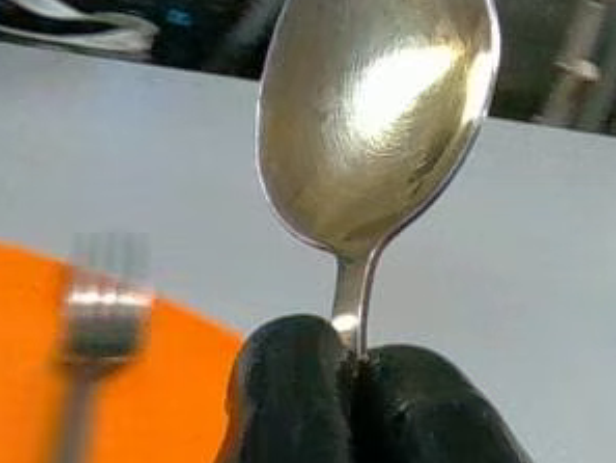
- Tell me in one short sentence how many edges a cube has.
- A cube has twelve edges.
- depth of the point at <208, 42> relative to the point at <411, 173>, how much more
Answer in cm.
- 80.5 cm
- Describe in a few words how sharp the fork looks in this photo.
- Blurry and out of focus
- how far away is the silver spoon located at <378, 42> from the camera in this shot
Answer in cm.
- 12.9 cm
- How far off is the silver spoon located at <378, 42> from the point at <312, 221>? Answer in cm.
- 2.8 cm
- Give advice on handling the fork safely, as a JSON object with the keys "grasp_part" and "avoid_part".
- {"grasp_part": "handle", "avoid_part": "tines"}
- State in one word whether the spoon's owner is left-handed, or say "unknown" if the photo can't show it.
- Unknown
